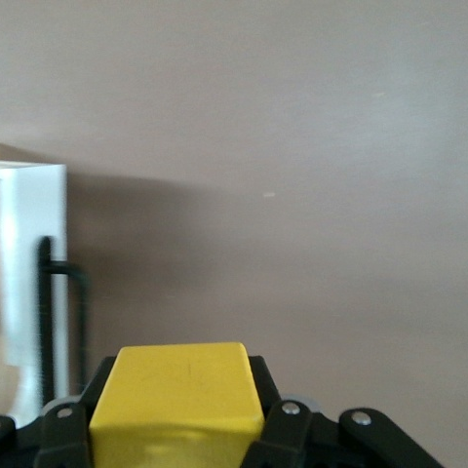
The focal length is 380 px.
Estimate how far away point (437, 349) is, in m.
0.441
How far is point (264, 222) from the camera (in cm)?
42.3
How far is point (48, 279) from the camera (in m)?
0.267
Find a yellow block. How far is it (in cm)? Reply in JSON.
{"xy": [179, 405], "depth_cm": 11.0}
